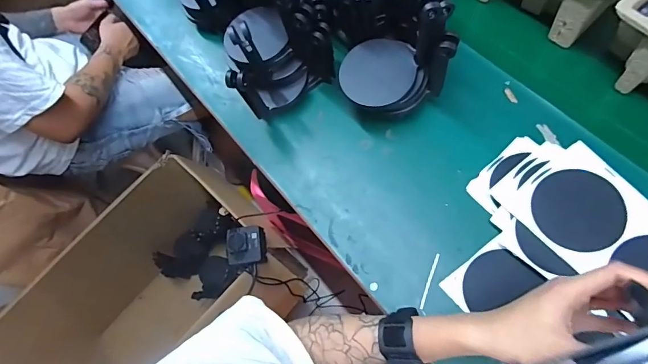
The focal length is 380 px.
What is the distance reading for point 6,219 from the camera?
880 millimetres

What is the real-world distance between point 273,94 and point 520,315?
413mm

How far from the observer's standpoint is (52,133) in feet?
2.36

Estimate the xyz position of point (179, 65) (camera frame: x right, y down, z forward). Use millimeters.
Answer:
(-244, -197, 641)

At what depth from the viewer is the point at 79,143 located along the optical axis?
841 mm

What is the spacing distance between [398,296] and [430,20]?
31.8 cm

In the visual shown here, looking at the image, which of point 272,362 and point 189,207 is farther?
point 189,207

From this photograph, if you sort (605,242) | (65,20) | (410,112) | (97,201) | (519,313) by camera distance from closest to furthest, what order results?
(519,313) < (605,242) < (410,112) < (65,20) < (97,201)

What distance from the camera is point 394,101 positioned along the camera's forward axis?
1.602 ft

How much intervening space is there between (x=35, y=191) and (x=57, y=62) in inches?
12.52

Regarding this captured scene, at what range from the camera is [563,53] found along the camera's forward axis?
21.59 inches

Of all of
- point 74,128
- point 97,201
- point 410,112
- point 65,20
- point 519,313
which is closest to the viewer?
point 519,313

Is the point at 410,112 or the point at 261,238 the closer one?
the point at 410,112

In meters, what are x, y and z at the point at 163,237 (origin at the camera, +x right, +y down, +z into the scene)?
(-0.523, 0.180, 1.239)

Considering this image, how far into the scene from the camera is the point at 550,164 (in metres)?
0.46

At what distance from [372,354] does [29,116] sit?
68.6 cm

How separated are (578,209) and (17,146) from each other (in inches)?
37.93

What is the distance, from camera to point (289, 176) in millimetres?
551

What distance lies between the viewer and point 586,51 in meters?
0.53

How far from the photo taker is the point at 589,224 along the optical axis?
0.43m

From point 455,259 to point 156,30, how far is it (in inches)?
24.70

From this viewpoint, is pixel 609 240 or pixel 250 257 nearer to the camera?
pixel 609 240

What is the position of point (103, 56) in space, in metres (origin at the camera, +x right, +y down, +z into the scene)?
(-0.487, -0.278, 0.841)
